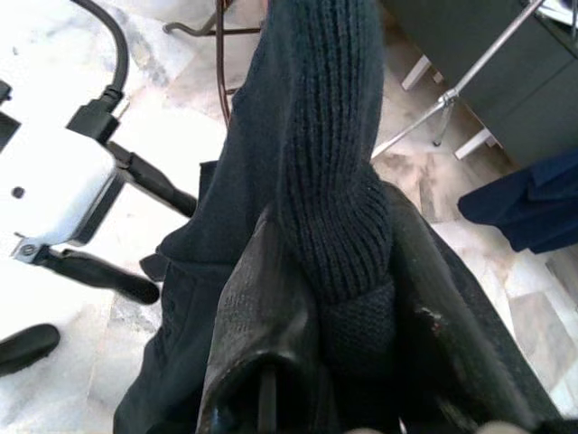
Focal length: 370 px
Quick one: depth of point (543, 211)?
About 977 mm.
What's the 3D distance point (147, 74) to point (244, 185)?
About 1181 mm.
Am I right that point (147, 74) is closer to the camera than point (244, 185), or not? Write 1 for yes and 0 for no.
0
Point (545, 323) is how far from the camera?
About 1208 mm.
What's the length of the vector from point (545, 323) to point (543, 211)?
About 468 mm.
